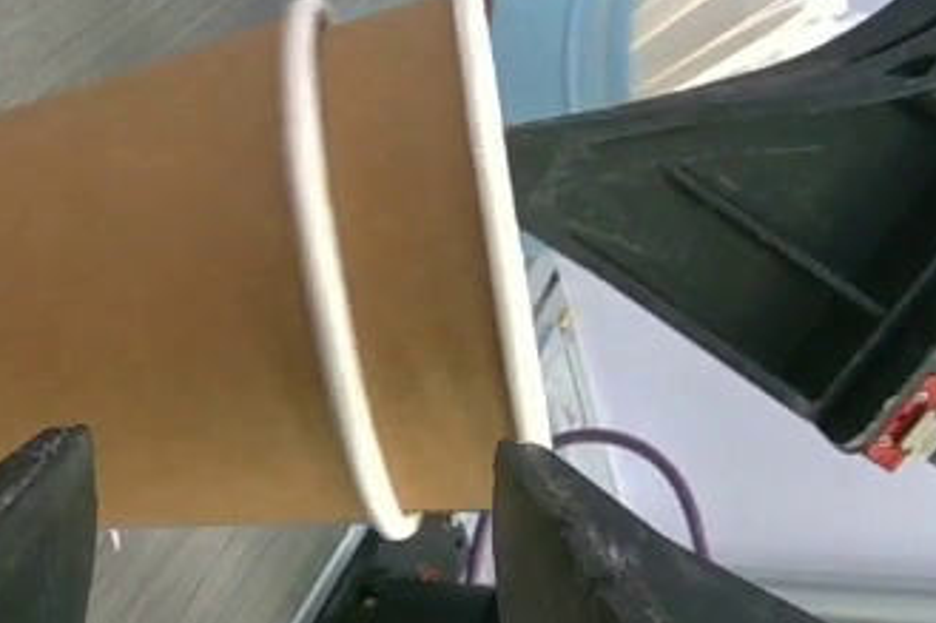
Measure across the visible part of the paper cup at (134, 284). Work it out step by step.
True size ≈ 6.7 cm
Endpoints: (105, 79), (170, 524)
Apparent size = √((170 - 105)² + (524 - 79)²) = 450 px
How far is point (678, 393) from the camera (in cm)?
77.4
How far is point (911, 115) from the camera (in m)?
0.218
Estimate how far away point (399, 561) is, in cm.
55.5
